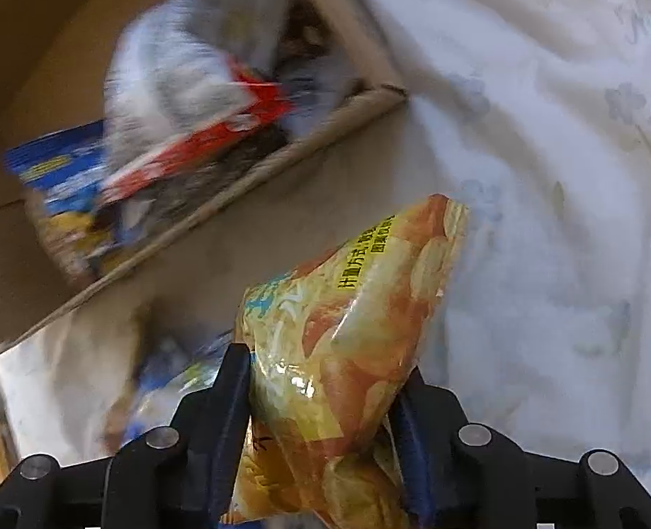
Question: Tell me the distance from the viewpoint to the orange chip bag at [351, 332]. (Unit: m)
Don't guess: give "NOT_FOUND" if it isn't shown.
Answer: 0.093 m.

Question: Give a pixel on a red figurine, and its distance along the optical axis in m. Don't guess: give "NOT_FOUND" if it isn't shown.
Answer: NOT_FOUND

Question: What's the straight distance from the point at [57, 397] over to the point at [502, 2] (m)?
Answer: 0.385 m.

